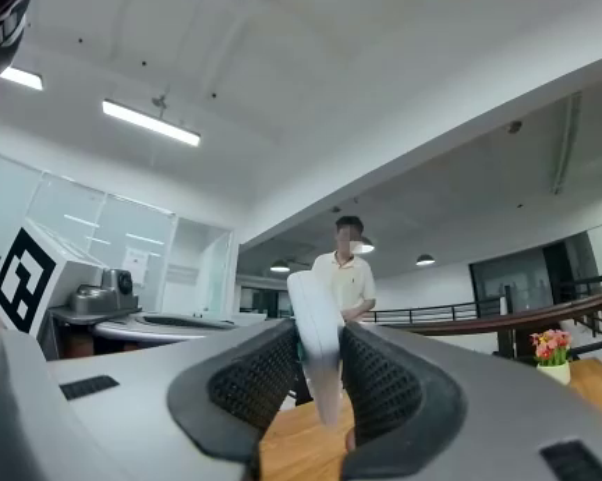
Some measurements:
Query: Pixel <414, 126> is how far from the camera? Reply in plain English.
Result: Its depth is about 1.37m.
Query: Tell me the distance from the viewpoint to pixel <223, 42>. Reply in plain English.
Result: 1.87m from the camera.
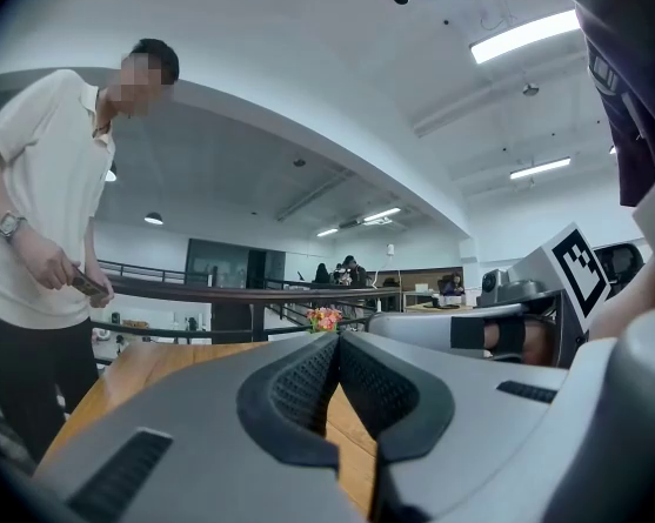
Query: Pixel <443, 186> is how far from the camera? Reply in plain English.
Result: Its depth is about 2.87m.
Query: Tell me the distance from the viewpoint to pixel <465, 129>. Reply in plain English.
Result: 2.17m from the camera.
